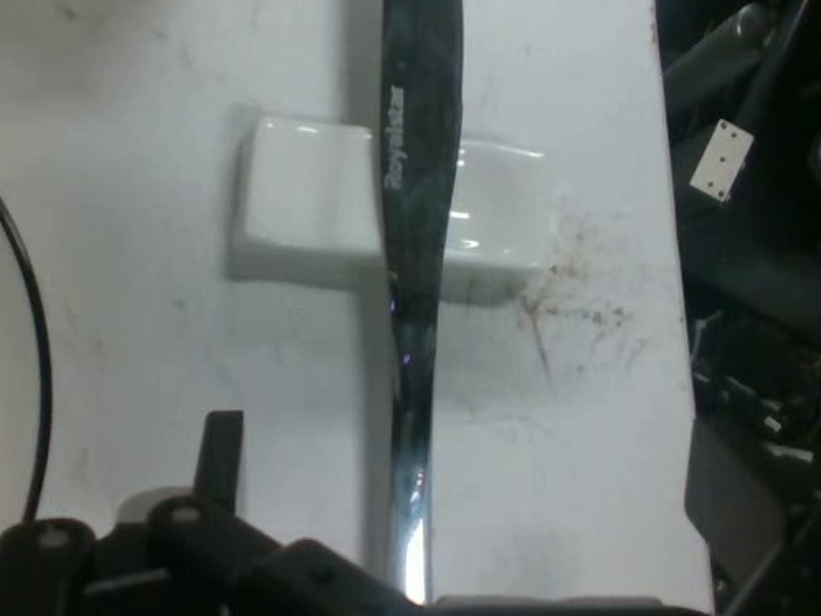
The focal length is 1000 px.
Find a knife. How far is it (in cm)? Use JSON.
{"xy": [417, 179], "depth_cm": 22.4}
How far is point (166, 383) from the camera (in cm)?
23.2
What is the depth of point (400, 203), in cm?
22.4
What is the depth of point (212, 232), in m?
0.24
